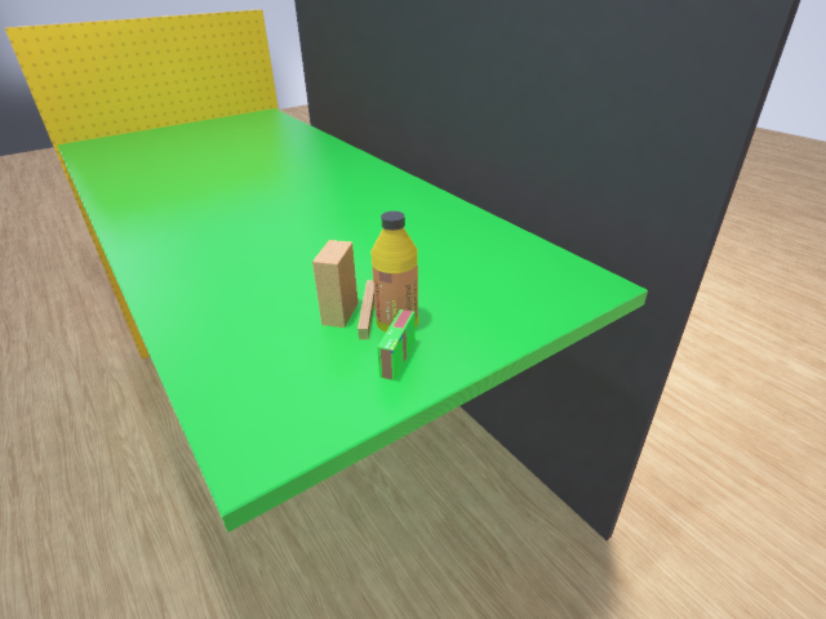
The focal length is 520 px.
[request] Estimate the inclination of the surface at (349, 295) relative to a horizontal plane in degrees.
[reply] 90
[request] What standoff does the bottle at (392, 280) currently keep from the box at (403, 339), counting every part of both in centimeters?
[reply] 1
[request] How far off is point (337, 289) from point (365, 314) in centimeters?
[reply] 6
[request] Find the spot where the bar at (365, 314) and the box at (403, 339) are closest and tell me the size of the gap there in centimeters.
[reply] 4
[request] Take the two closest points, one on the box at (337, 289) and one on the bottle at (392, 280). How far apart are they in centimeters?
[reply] 4
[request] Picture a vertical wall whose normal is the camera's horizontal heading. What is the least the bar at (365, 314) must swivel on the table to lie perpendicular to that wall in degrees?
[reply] 2
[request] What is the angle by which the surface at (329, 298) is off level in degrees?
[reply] 90
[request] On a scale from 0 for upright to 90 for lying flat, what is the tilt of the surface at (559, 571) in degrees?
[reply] 90
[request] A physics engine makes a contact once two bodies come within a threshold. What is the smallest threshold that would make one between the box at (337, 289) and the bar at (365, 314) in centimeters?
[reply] 1
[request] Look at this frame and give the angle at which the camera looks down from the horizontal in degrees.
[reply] 35
